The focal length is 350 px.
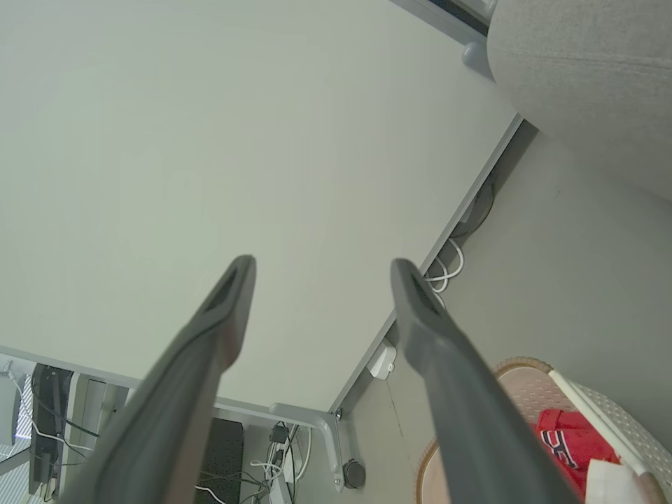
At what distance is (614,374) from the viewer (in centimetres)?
44.7

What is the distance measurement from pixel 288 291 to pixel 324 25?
0.518 metres

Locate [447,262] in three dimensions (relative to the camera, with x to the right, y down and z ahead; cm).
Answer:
(26.9, 2.4, 83.5)

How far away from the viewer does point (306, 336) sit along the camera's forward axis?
84.0cm

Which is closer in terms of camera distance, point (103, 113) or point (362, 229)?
point (103, 113)

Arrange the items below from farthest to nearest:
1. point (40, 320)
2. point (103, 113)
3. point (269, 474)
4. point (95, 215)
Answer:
point (269, 474) > point (40, 320) > point (95, 215) > point (103, 113)

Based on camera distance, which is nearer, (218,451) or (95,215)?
(95,215)

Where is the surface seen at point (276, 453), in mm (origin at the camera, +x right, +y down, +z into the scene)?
(-235, 799, 1339)

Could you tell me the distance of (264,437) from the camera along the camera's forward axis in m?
1.683

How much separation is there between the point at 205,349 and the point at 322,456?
1.199 m

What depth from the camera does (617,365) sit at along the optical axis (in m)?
0.447

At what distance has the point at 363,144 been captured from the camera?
644mm

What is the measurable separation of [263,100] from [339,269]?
0.375 metres

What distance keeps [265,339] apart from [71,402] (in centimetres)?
55.6

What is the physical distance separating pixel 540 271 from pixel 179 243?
0.679 metres

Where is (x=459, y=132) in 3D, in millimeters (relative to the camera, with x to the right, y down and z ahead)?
(238, -231, 662)

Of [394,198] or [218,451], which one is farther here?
[218,451]

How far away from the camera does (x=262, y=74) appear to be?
1.848ft

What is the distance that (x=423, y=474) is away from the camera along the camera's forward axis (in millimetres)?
486

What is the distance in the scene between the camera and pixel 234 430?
205.0 cm

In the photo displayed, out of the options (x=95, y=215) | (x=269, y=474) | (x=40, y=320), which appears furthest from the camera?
(x=269, y=474)

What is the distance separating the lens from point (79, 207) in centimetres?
61.7

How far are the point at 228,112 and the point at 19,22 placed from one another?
13.12 inches
